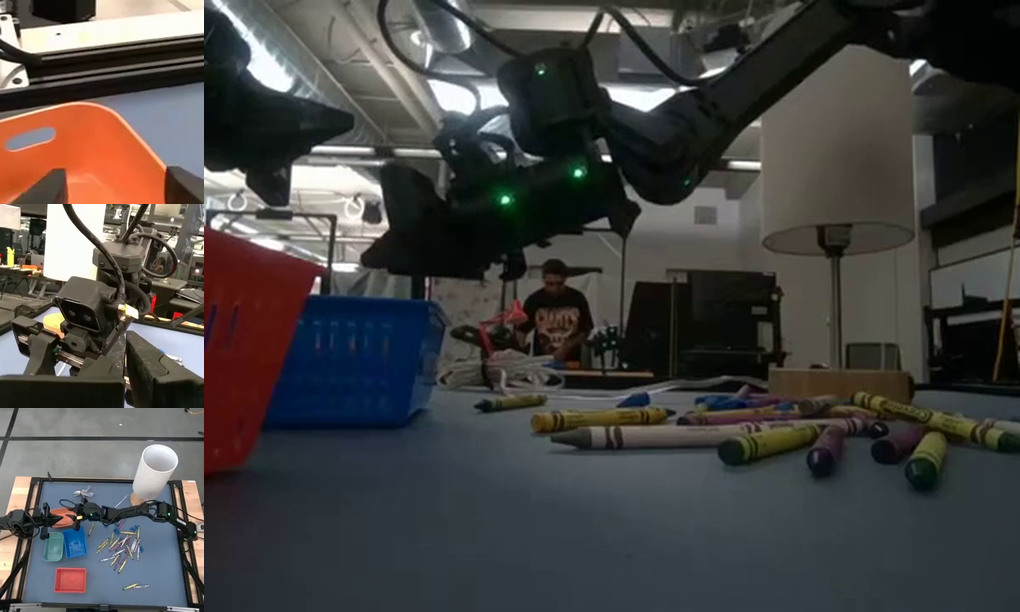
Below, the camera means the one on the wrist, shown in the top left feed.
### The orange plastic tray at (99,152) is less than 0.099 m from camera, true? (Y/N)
N

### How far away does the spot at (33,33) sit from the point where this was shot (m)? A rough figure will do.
Estimated at 0.48 m.

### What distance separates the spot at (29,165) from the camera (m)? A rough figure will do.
It's roughly 0.23 m from the lens.

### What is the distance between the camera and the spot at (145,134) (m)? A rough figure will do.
It's roughly 0.30 m from the lens.

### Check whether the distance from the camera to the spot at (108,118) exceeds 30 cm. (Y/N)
N

